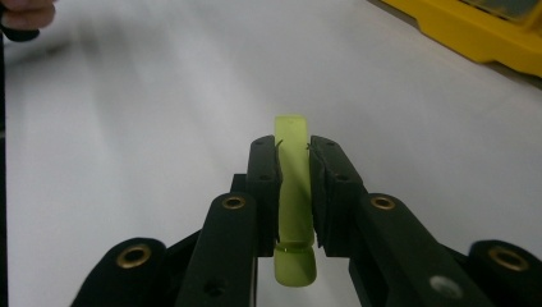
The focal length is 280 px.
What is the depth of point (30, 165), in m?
0.187
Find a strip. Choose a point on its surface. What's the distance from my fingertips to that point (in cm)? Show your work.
Where the fingertips would meet: pixel (292, 169), depth ≈ 11.2 cm
Strip: pixel (294, 192), depth ≈ 9.1 cm
Ahead = object depth − fingertip depth = 9.1 − 11.2 = -2.1 cm
Right of the fingertips ≈ -0.1 cm
Down from the fingertips ≈ 0.6 cm
Distance = √(ahead² + right² + down²) = √((-2.1)² + (-0.1)² + 0.6²) = 2.2 cm
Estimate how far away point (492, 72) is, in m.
0.190
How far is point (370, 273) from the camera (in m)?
0.064
